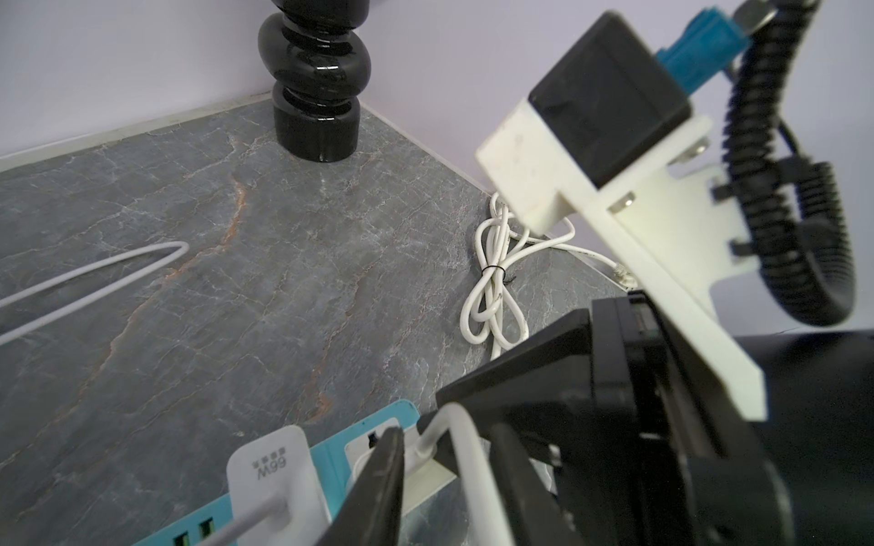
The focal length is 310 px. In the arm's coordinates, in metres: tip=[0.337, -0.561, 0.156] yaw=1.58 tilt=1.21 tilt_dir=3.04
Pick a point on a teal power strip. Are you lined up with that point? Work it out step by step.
Teal power strip: at (192, 528)
Going straight down, the gripper lands at: (440, 442)
Error right in the picture ~ -0.086 m
Error up in the picture ~ -0.017 m
Picture right, in the arm's axes = (cos(yaw), sin(yaw)) = (cos(1.58), sin(1.58)) = (-0.009, 1.000)
Picture up, in the arm's axes = (-sin(yaw), cos(yaw)) = (-1.000, -0.009)
Move = error right * picture right + error up * picture up = -0.086 * (-0.009, 1.000) + (-0.017) * (-1.000, -0.009) = (0.018, -0.086) m
New position = tip + move = (0.337, -0.561) + (0.018, -0.086) = (0.355, -0.647) m
Length of the move = sqrt(0.018**2 + (-0.086)**2) = 0.088 m
Lined up (within 0.02 m)? 0.088 >= 0.02, so no
